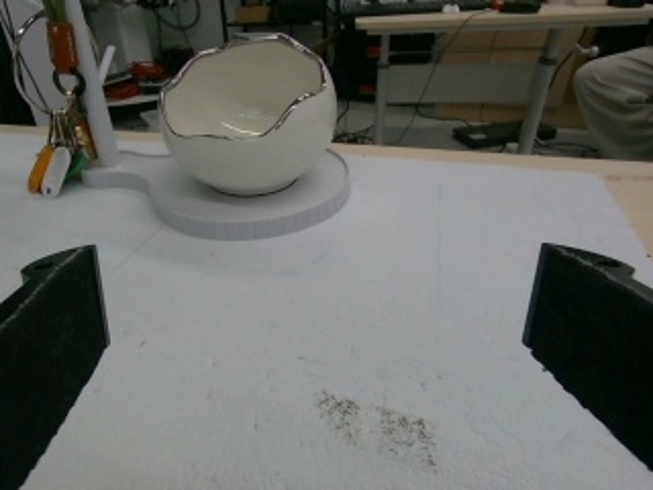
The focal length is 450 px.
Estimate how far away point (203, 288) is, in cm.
27.4
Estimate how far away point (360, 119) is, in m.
2.48
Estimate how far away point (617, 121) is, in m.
1.15
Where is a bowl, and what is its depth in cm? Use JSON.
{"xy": [247, 99], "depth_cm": 38.2}
